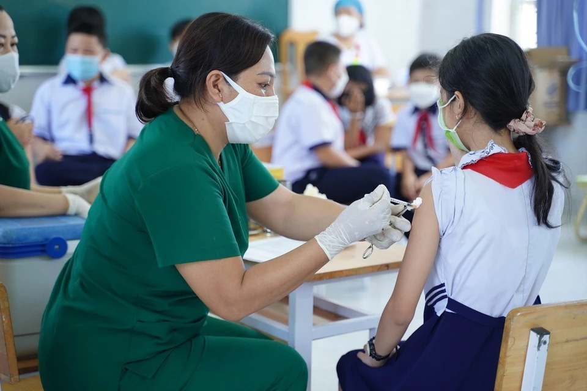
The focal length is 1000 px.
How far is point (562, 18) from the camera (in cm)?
364.3
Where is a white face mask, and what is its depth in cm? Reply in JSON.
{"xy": [249, 115], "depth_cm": 189.0}
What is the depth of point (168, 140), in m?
1.805
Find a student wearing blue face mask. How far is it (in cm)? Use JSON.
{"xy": [82, 114], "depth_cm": 347.4}
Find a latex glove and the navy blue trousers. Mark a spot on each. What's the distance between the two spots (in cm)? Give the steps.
Latex glove: at (357, 222), depth ≈ 183.8 cm
Navy blue trousers: at (348, 181), depth ≈ 327.3 cm
Difference in the image plane ≈ 11.4 cm
Depth difference = 327.3 − 183.8 = 143.5 cm
Straight-line distance = √(difference in the image plane² + depth difference²) = √(11.4² + 143.5²) = 144.0 cm
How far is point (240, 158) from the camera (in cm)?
204.4
